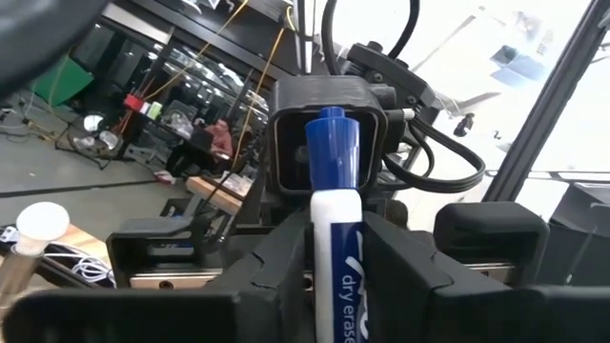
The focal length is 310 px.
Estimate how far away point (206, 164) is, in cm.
415.1
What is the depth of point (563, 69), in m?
0.51
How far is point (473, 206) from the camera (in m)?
0.14
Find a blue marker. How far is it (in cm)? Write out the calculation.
Position in the image: (334, 131)
Edge pixels: (314, 226), (361, 224)
Size in pixels = √((361 - 314)² + (226 - 224)²) = 47 px
True size ≈ 1.5 cm
Distance from the camera = focal length · true size / size in pixels = 310 · 1.5 / 47 = 9.9 cm
